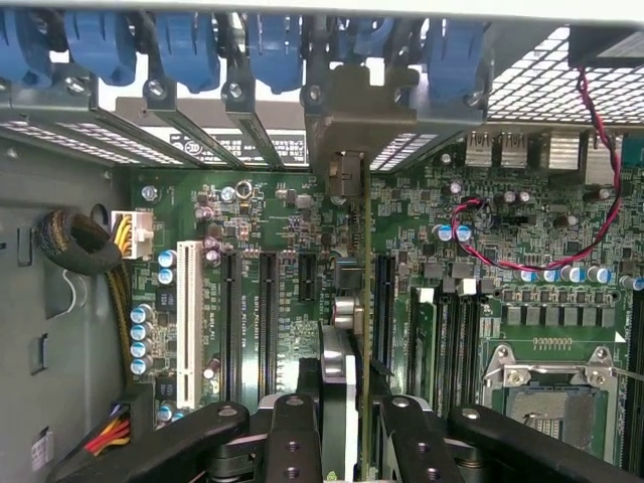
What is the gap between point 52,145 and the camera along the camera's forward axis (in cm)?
13.9

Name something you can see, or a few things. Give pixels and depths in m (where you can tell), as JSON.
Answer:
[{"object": "gpu", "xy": [354, 302]}, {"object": "motherboard", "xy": [252, 263], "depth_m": 0.212}]

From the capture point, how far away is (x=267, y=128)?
0.125m

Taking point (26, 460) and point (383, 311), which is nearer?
point (26, 460)

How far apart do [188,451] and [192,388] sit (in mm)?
124

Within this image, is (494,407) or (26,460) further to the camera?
(494,407)

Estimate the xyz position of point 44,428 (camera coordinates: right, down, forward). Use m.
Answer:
(-0.112, 0.074, 0.159)

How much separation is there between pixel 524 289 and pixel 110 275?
21.8 cm

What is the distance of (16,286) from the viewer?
14.1 centimetres

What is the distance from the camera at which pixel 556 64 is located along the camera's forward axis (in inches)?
4.49

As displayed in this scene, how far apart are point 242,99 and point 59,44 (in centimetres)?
4.5

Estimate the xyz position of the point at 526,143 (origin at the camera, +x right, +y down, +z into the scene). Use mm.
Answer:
(102, -51, 195)

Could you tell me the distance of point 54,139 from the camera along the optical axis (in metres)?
0.131

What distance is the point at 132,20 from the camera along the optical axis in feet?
0.306

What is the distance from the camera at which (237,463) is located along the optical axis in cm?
9.2

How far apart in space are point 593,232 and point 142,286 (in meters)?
0.247

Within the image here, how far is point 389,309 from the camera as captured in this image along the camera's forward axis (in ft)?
0.694

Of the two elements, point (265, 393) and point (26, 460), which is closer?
point (26, 460)
